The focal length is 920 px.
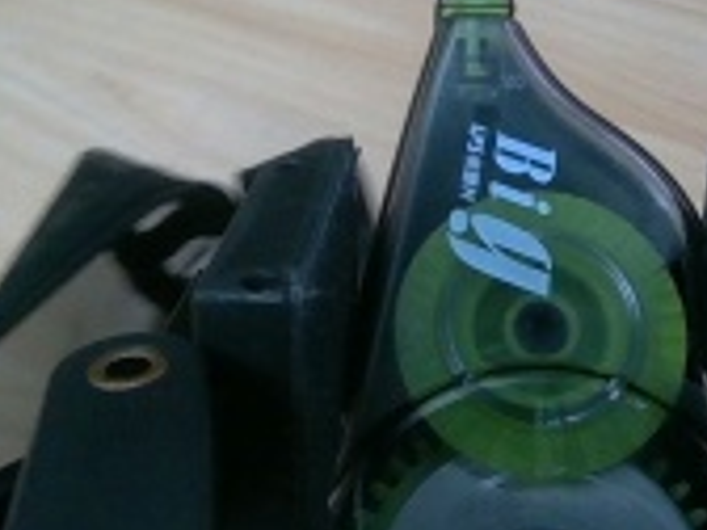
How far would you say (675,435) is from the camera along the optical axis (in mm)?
77

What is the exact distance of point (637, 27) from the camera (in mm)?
303

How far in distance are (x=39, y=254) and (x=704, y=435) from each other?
151mm

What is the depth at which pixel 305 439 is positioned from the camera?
0.246ft

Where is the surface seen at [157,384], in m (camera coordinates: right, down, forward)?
(-0.014, 0.008, 0.068)

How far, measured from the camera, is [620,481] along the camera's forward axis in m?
0.076

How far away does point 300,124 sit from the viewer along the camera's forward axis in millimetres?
292

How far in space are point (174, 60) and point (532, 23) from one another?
12.3 cm

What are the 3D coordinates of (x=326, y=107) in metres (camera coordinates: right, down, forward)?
(-0.008, -0.051, 0.295)

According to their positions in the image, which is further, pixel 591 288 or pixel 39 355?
pixel 39 355

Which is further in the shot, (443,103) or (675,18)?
(675,18)

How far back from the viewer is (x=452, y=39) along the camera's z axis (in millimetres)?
96

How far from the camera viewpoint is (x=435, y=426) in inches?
3.12

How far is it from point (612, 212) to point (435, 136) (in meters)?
0.019

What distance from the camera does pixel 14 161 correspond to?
29.4 cm

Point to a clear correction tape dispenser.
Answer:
(528,368)
